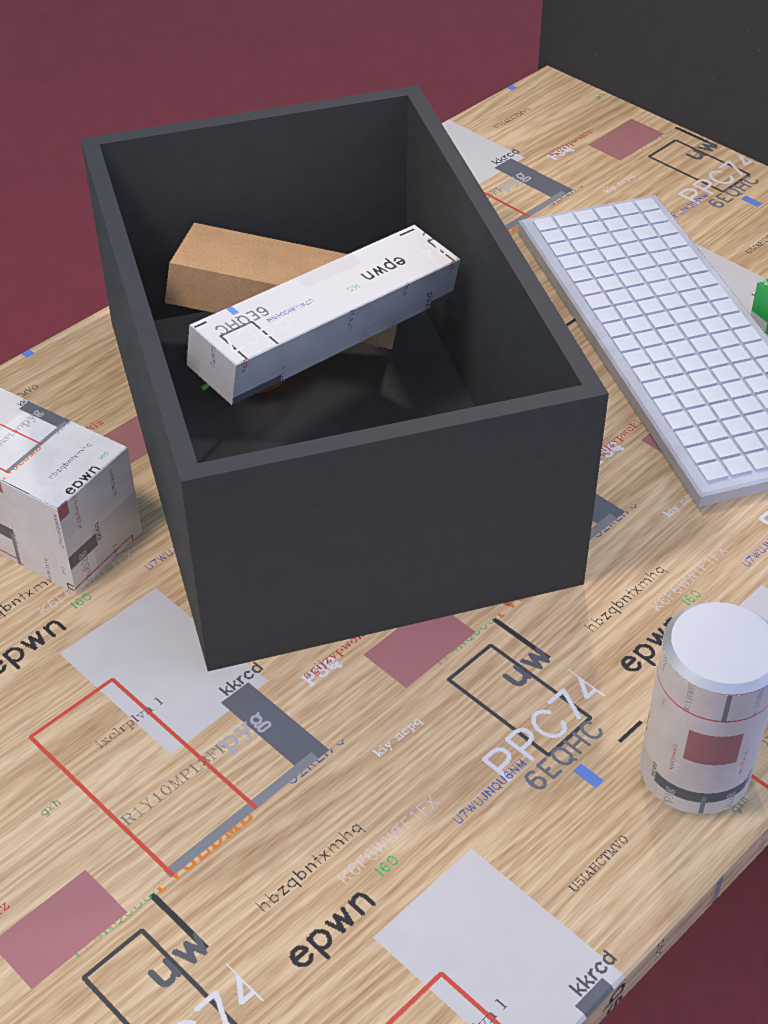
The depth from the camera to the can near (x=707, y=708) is 32 inches.
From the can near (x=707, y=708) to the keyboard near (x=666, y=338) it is 17 inches.
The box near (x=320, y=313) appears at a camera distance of 40 inches.
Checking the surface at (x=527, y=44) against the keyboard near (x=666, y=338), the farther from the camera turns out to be the surface at (x=527, y=44).
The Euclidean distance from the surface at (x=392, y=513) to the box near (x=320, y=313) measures 7 inches.
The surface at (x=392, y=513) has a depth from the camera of 36 inches.
